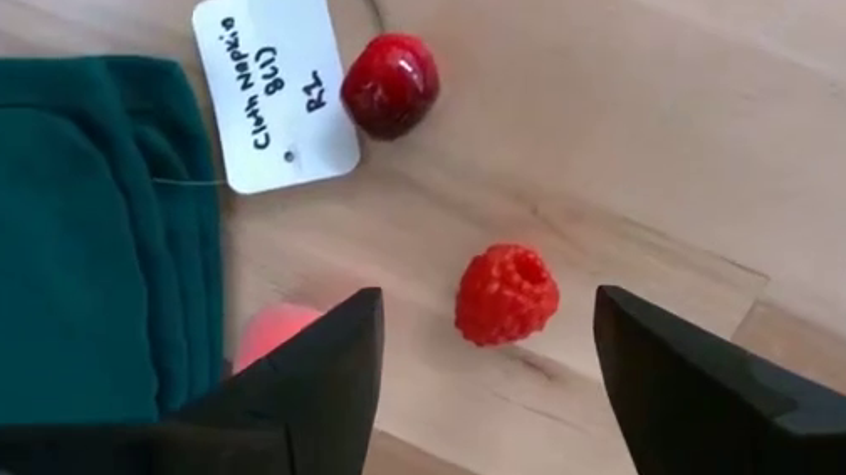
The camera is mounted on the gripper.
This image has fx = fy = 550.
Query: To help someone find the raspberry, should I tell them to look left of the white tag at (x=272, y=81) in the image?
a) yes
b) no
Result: b
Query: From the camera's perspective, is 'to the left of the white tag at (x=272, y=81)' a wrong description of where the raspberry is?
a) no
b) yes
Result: b
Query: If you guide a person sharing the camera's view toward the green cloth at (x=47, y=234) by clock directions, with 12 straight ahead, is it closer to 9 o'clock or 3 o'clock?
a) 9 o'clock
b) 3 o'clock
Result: a
